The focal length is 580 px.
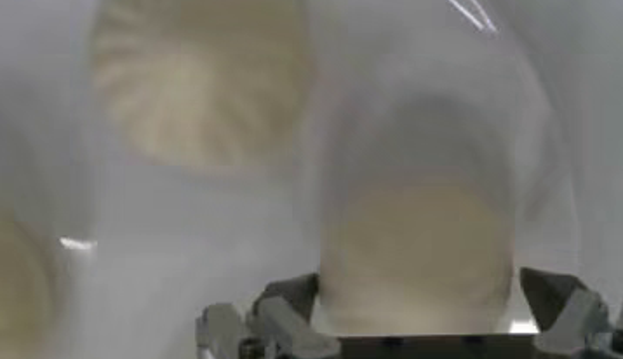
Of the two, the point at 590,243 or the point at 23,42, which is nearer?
the point at 23,42

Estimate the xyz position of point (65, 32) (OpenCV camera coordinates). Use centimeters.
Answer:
(-9.1, -5.5, 23.0)

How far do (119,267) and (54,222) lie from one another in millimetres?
29

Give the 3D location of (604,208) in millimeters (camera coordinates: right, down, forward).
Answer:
(142, 14, 260)

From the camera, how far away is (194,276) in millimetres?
245

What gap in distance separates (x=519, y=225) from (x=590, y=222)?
1.84 inches

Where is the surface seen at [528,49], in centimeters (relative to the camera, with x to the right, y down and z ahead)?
(10.0, -6.0, 25.3)

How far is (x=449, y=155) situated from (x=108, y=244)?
143 millimetres

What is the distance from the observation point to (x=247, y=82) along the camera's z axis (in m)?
0.23

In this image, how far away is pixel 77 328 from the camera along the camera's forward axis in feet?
0.80

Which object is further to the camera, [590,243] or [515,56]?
[590,243]

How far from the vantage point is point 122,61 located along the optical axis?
0.23 metres

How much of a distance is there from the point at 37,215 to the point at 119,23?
0.08 metres

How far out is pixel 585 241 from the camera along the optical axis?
26.1cm

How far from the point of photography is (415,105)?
241 millimetres

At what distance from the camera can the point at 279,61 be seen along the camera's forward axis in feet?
0.76

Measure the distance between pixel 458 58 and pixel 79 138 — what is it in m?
0.15

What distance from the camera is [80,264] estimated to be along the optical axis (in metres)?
0.24

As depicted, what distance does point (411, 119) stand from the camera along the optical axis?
24.2 cm

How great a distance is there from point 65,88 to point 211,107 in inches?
2.13
